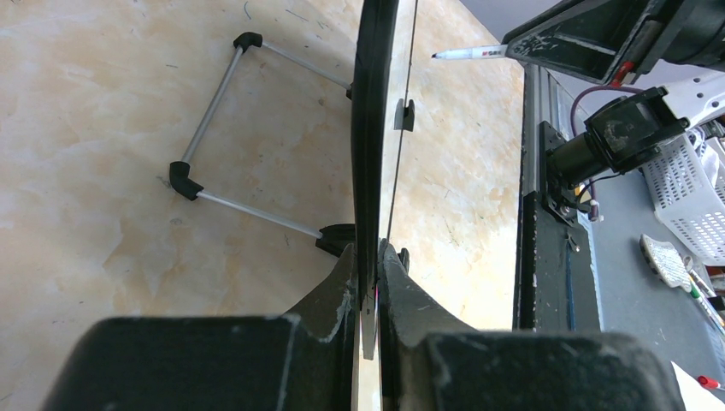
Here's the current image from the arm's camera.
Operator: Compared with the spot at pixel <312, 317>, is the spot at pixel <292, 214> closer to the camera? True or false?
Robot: False
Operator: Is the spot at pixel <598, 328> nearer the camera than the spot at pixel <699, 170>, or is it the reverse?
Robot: The spot at pixel <598, 328>
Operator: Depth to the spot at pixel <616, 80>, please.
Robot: 0.284m
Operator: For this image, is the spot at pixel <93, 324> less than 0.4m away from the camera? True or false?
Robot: True
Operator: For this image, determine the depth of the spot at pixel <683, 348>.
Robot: 0.558m
